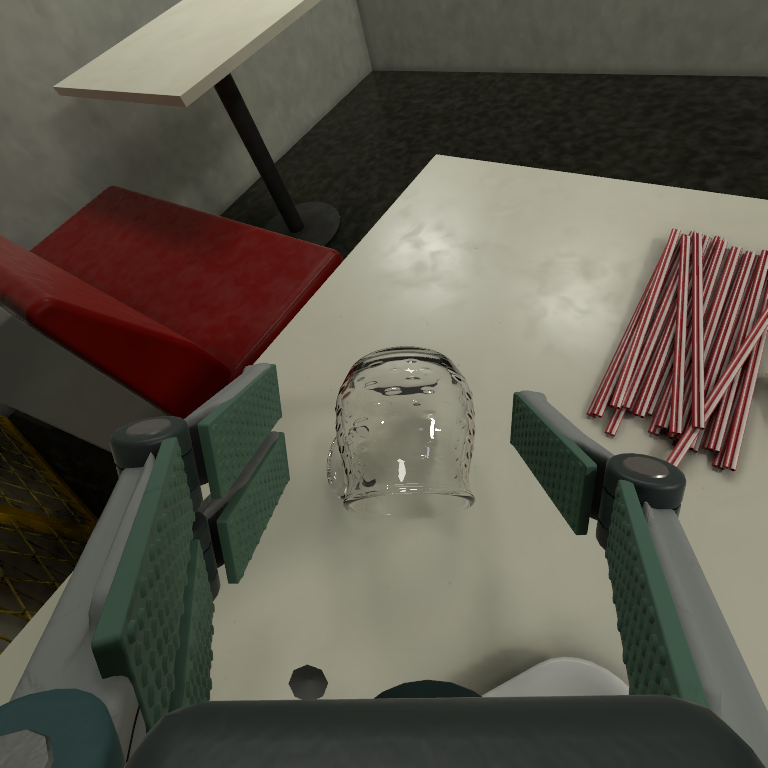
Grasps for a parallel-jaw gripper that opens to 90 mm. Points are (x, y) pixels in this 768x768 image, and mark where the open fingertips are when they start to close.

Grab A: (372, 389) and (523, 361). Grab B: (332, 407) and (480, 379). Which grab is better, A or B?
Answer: B

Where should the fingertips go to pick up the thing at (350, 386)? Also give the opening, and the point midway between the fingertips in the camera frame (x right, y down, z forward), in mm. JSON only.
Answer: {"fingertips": [[325, 440], [487, 422]], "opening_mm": 90, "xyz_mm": [11, 26, 218]}

